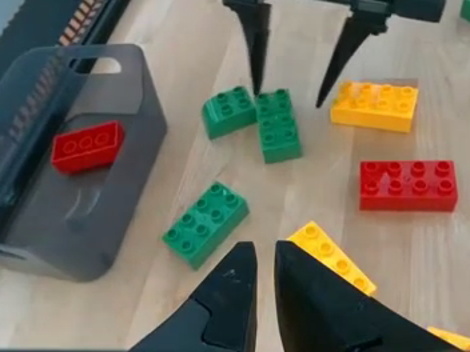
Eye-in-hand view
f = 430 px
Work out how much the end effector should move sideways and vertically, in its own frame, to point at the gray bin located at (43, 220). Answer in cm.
left by 17.5 cm, down by 10.1 cm
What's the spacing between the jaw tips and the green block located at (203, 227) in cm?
~21.4 cm
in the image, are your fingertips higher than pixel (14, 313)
yes
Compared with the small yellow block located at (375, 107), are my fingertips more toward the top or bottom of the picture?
bottom
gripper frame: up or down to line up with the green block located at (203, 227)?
down
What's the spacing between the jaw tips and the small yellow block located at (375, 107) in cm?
~27.4 cm
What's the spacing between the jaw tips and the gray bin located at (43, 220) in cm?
~33.1 cm
